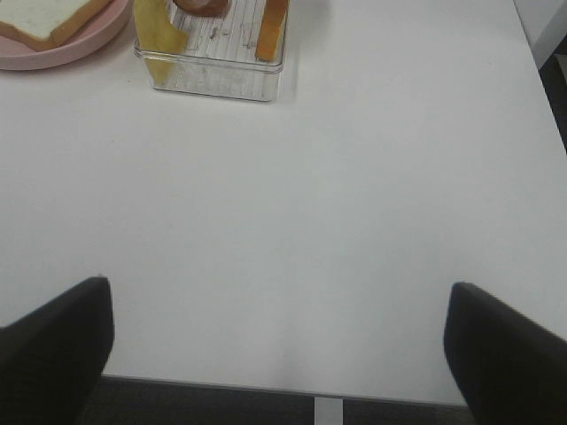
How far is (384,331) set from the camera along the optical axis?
0.325 m

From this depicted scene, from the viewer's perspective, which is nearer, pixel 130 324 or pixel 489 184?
pixel 130 324

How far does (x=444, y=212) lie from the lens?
38.1 cm

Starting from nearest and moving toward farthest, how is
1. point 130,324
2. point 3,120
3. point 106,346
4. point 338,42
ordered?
point 106,346 < point 130,324 < point 3,120 < point 338,42

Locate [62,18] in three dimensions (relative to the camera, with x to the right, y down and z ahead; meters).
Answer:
(-0.211, -0.170, 0.427)

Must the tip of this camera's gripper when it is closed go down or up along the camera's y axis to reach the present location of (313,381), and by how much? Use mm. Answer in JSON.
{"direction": "down", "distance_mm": 95}

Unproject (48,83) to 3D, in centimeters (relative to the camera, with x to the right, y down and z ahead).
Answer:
(-22.0, -10.6, 41.9)

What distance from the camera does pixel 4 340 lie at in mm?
83

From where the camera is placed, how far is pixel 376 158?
40.5 centimetres

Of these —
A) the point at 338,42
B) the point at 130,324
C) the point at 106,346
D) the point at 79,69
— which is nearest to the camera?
the point at 106,346

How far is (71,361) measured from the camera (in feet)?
0.318

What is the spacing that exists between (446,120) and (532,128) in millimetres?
85

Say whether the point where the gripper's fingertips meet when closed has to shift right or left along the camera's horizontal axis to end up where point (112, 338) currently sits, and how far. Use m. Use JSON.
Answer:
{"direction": "left", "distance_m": 0.046}

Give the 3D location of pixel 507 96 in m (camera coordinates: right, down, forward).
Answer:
(0.230, -0.103, 0.460)

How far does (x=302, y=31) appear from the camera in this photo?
0.486m

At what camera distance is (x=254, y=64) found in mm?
389

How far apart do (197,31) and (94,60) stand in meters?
0.109

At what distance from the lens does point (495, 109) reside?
0.449 meters

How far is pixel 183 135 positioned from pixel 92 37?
0.425 ft

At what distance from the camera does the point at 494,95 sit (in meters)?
0.459

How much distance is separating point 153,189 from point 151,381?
149 millimetres

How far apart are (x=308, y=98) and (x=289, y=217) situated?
135 mm

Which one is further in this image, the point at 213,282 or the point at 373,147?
the point at 373,147

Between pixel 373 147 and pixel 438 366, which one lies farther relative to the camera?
pixel 373 147

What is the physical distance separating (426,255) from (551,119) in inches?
8.49

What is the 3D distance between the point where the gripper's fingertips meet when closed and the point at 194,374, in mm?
209

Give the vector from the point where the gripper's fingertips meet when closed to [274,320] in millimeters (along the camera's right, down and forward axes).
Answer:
(-7, 59, 202)
